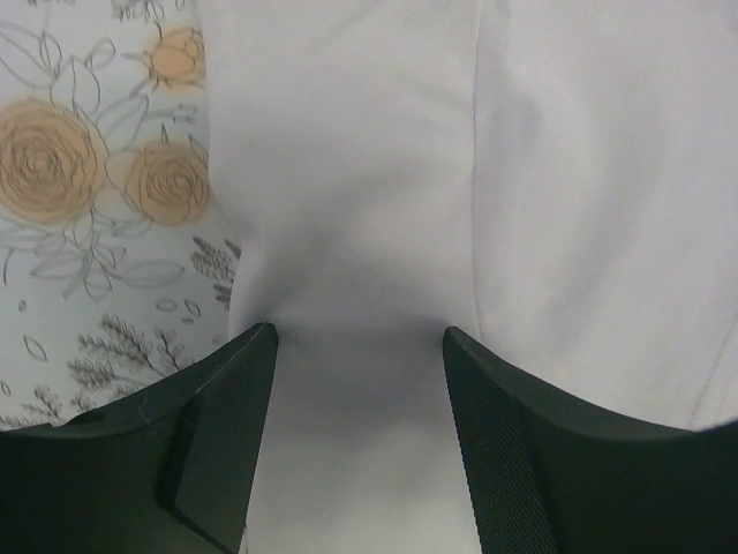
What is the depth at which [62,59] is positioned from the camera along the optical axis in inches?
5.53

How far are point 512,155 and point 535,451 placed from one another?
10.5 cm

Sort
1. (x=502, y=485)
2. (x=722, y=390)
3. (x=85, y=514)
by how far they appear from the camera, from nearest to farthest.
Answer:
(x=85, y=514) < (x=502, y=485) < (x=722, y=390)

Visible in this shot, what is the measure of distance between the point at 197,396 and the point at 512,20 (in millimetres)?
143

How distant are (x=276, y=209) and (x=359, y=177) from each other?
0.028 meters

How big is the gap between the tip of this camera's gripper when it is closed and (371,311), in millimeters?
10

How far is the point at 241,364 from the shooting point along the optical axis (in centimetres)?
11.1

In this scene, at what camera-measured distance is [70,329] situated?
0.150m

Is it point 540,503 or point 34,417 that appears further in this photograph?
point 34,417

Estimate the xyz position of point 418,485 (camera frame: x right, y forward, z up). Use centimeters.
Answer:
(2.1, 16.1, -7.3)

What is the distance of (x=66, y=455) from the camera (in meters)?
0.046

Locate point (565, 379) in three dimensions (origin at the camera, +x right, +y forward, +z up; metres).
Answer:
(0.072, 0.158, -0.034)

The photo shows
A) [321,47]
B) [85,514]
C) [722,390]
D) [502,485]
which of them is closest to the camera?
[85,514]

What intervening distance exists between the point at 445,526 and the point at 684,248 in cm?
12.9

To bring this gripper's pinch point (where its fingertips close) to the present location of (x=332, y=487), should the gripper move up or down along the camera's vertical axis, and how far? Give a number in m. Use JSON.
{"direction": "down", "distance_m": 0.055}

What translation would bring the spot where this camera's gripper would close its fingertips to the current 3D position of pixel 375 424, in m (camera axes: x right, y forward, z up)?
(0.007, 0.008, -0.032)

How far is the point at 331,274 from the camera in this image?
148 mm

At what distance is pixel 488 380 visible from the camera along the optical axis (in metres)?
0.096

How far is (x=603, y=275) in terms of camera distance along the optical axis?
155mm

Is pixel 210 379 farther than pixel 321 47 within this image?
No

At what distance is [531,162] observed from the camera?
0.148 metres

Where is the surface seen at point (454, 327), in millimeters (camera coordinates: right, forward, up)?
(31, 146, -15)

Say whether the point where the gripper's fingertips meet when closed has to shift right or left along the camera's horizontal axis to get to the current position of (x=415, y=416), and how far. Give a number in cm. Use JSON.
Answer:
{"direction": "right", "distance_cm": 2.1}

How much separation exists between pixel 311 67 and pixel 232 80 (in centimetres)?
2.5

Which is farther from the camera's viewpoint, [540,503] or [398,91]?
[398,91]

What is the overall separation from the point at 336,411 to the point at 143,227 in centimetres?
8.9

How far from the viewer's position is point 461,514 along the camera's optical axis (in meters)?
0.162
